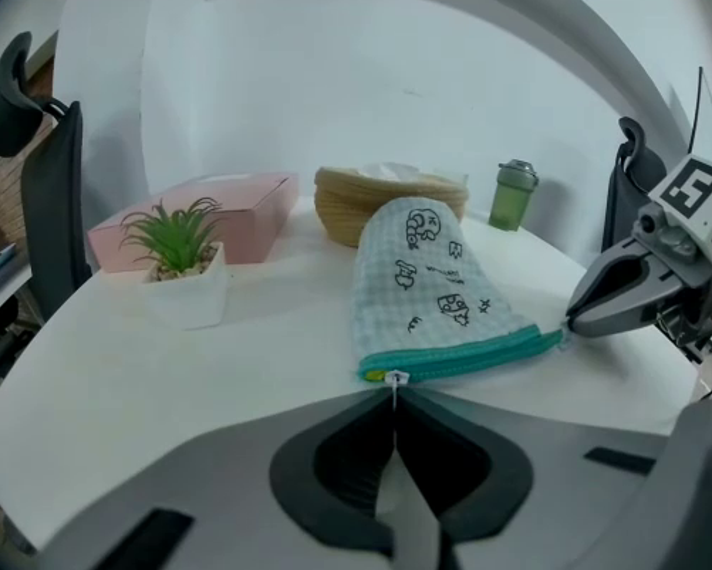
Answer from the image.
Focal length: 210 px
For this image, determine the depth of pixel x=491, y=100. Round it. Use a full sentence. The range from the camera to pixel x=491, y=100 is 41cm.
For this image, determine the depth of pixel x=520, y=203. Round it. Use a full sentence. The range from the camera to pixel x=520, y=203 is 35cm.
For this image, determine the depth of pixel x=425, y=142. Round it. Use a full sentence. The range from the camera to pixel x=425, y=142 is 49cm.
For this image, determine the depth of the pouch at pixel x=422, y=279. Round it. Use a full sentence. The range from the camera to the pouch at pixel x=422, y=279 is 16cm.
